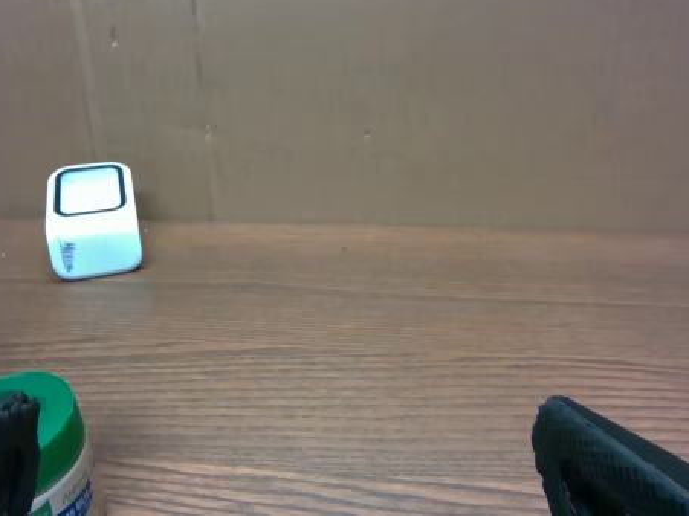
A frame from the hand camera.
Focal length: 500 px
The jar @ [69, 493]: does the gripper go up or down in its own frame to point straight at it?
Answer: Down
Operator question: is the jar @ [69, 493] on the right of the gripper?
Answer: No
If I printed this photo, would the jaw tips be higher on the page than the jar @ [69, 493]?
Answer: Yes
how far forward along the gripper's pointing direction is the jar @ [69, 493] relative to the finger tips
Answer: 3.5 inches
